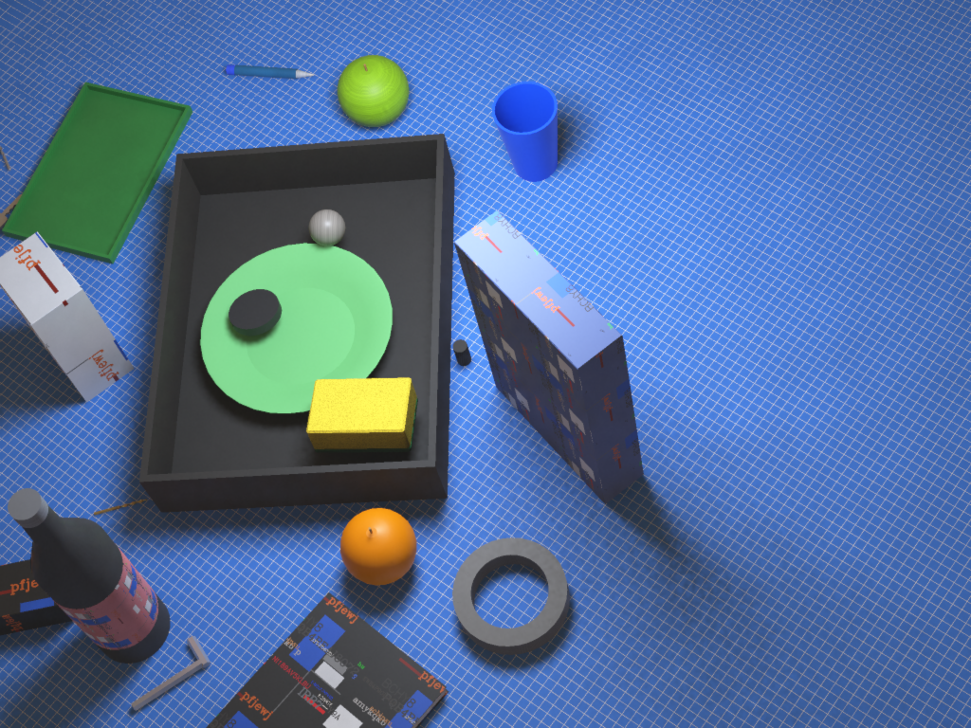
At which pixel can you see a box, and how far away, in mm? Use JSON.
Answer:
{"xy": [62, 317], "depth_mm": 1813}

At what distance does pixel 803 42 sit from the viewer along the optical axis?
203.3cm

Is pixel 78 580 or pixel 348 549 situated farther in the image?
pixel 348 549

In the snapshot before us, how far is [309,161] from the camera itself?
6.512 ft

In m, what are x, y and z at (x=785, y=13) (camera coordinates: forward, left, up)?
(2.056, -0.343, 0.401)

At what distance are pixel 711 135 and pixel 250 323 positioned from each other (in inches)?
21.58

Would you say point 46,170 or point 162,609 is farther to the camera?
point 46,170

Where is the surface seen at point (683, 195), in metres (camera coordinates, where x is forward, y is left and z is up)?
(1.956, -0.215, 0.183)

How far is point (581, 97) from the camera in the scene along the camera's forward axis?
80.30 inches

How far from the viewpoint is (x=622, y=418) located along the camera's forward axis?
1.676 m

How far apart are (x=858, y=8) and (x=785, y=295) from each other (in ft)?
1.275

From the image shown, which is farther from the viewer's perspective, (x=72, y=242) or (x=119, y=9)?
(x=119, y=9)

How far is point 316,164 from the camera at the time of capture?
1989mm

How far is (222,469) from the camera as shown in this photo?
1.870 metres

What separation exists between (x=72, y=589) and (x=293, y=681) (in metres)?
0.243

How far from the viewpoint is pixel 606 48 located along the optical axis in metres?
2.068

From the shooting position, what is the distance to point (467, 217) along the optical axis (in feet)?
6.505

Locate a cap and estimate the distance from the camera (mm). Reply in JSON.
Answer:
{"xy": [462, 353], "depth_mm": 1868}

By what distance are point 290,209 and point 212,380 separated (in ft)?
0.737
